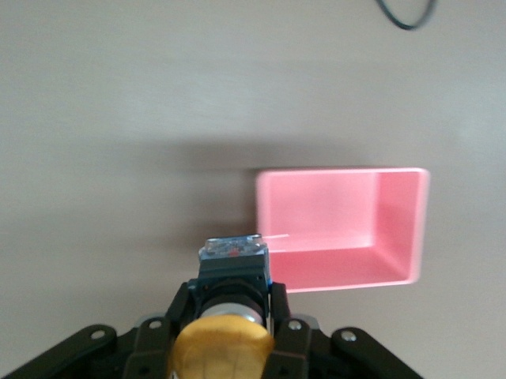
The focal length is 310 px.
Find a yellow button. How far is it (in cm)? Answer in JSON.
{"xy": [222, 349], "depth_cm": 10.1}
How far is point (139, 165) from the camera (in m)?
0.305
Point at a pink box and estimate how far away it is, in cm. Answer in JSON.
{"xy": [332, 214], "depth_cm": 33.6}
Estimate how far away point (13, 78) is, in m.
0.277
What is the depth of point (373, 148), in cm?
33.0
